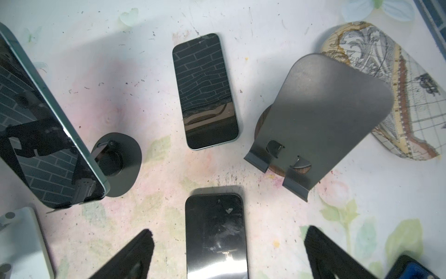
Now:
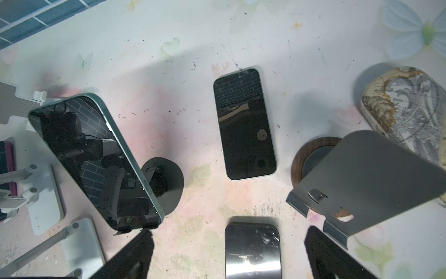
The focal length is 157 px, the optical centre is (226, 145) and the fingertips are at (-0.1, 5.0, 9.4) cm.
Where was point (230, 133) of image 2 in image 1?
[190, 100]
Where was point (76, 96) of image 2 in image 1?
out of view
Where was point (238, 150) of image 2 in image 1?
[199, 118]
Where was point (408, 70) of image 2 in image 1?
[359, 23]
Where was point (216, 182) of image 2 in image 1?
[177, 154]
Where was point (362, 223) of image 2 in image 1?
[321, 169]
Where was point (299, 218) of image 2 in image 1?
[264, 184]
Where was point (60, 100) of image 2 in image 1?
out of view
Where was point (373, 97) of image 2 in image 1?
[328, 52]
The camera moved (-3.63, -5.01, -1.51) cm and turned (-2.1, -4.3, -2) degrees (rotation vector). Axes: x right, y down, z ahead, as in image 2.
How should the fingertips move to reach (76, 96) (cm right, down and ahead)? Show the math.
Match in image 1: out of view, so can't triangulate
Estimated depth ≈ 12.8 cm
Right of the camera ≈ -12.3 cm
Down from the camera ≈ -3.8 cm
From the fingertips = (right, down, depth) - fingertips = (-12.3, -3.8, 12.8) - (-0.1, 5.0, 9.4) = (-12.2, -8.8, 3.4) cm
Between the fingers? no
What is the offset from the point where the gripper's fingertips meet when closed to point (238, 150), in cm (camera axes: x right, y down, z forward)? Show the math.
Match in image 1: (199, 118)
Lens distortion: small
With the camera's turn undone = (199, 118) rotated by (2.1, 4.3, 2) degrees = (212, 112)
Parallax in y = 112 - 150 = -38 px
Pixels from centre = 112 - 145 = -33 px
Depth = (focal length · move down - pixels from centre · move ahead) / parallax = (157 · (-5.01) - (-33) · (-1.51)) / (-38) = (-786.57 - 49.83) / (-38) = -836.4 / (-38) = 22.0 cm
Right of the camera = (x - centre x) · depth / focal length = (238 - 226) · 22.0 / 157 = 1.7 cm
Down from the camera = (y - centre y) · depth / focal length = (150 - 145) · 22.0 / 157 = 0.7 cm
From the fingertips = (right, down, depth) - fingertips = (1.7, 0.7, 22.0) - (-0.1, 5.0, 9.4) = (1.8, -4.3, 12.6) cm
Between the fingers? no
